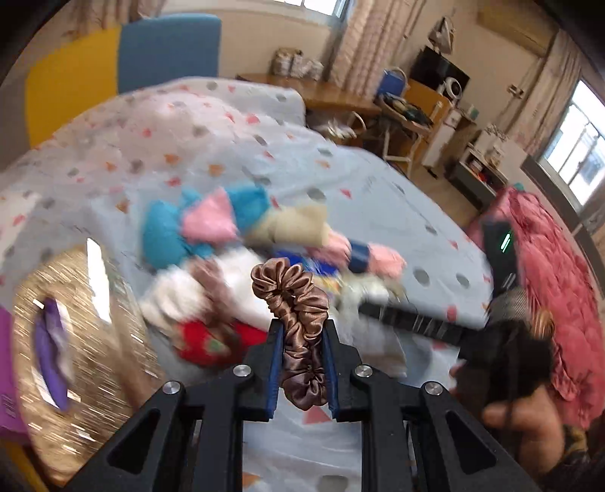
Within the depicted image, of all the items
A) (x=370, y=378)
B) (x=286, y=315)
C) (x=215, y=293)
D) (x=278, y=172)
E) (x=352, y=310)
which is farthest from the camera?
(x=278, y=172)

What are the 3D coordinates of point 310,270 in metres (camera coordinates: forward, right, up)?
(0.253, 0.011, -0.006)

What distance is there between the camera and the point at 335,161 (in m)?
0.470

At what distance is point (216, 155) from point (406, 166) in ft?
5.816

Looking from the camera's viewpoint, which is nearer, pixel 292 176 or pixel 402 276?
pixel 402 276

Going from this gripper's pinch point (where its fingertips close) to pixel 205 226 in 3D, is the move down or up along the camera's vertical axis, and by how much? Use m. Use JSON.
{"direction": "up", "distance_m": 0.073}

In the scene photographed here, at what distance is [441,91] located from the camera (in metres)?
1.314

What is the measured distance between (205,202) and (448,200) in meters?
2.035

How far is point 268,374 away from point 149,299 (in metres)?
0.171

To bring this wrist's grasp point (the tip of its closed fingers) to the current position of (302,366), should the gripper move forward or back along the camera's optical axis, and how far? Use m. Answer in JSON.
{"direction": "back", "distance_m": 0.018}

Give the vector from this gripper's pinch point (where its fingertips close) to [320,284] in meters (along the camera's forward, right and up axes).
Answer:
(0.105, 0.020, 0.015)

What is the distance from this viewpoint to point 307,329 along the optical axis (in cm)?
11.7

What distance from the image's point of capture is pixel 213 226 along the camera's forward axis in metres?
0.218

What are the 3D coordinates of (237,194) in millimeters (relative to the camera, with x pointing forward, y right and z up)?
(232, -66, 74)

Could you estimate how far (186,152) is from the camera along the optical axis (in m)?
0.338

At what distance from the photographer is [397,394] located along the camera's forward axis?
6.3 centimetres

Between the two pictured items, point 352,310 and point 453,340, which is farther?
point 352,310

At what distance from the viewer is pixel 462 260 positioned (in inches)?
15.42

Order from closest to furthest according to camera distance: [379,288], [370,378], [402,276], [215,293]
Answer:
[370,378] → [215,293] → [379,288] → [402,276]

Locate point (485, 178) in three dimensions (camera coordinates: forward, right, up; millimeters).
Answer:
(1727, 1922, 894)

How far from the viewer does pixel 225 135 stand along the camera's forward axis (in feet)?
1.182

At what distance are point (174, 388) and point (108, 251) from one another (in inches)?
10.20

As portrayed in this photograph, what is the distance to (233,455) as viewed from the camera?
1.66 inches

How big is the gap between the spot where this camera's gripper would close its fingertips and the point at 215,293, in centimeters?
8.4

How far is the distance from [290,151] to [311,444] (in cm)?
49.7

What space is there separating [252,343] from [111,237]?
0.770ft
